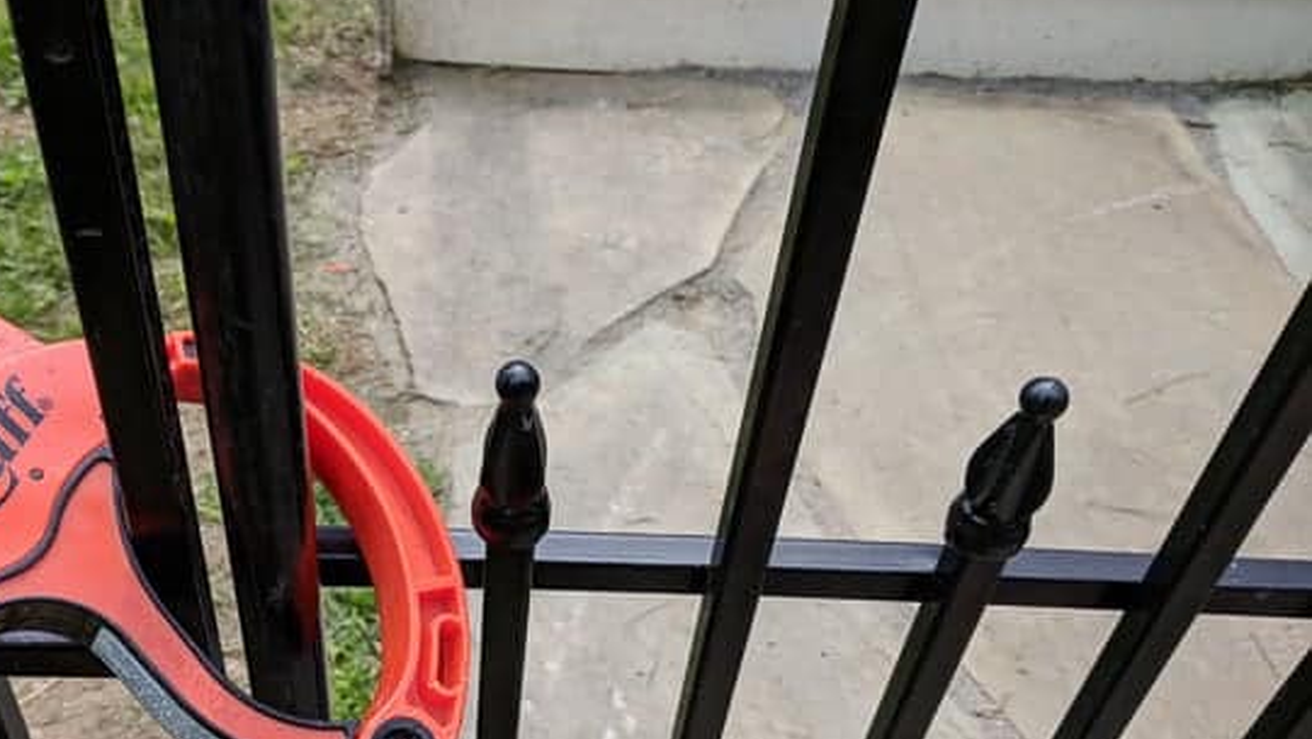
- 3D dist the stone slab at (552, 210) to the orange clamp at (83, 582) (m): 1.64
- the black finial at (513, 465) / the point at (377, 378) distance (m): 1.23
- the point at (926, 122) / the point at (406, 127) distance (m): 0.67
- camera-to-point at (406, 127) distance (m): 2.38
- the stone slab at (552, 210) depth (m): 2.25
- the orange clamp at (83, 582) depth (m): 0.65
- further back: the black finial at (513, 465) or the point at (926, 122): point at (926, 122)
- estimated depth of the point at (402, 164) (m): 2.29
